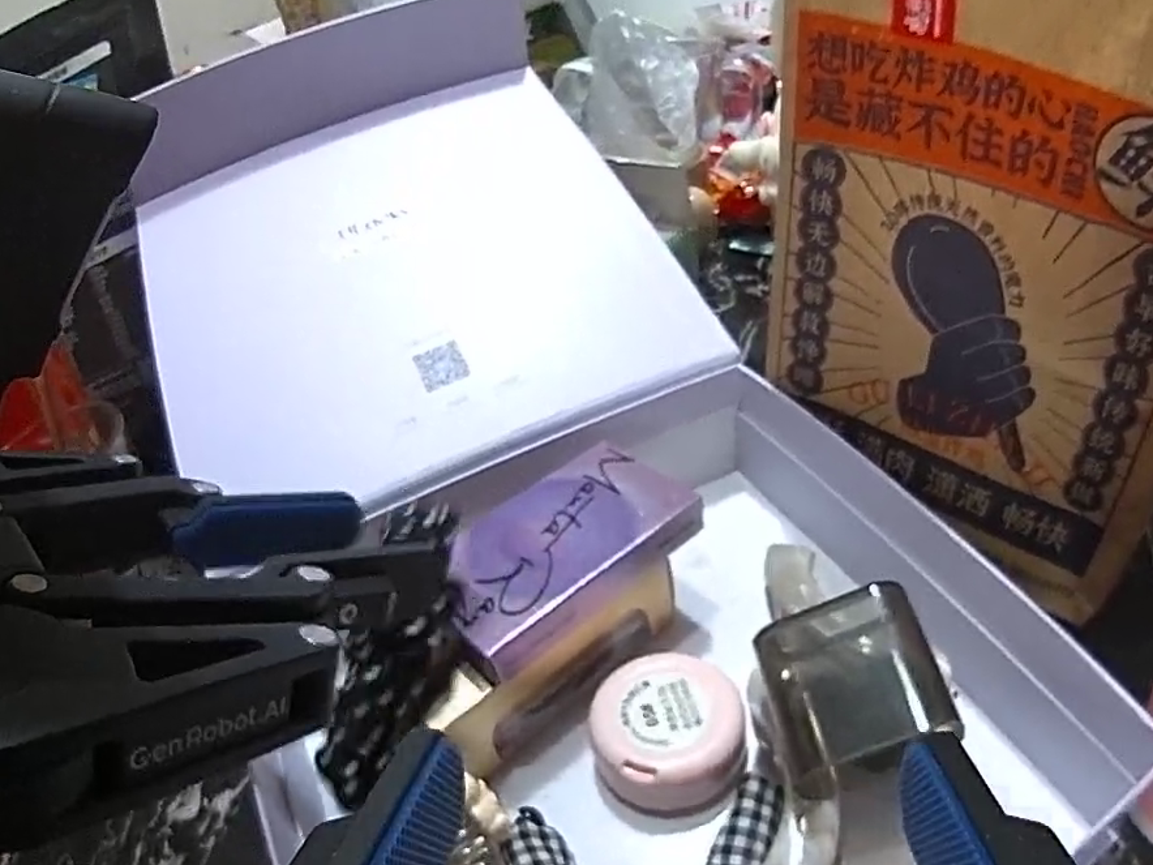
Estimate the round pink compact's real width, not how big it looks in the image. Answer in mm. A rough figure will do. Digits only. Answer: 47
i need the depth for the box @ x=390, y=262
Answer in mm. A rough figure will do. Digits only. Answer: 310
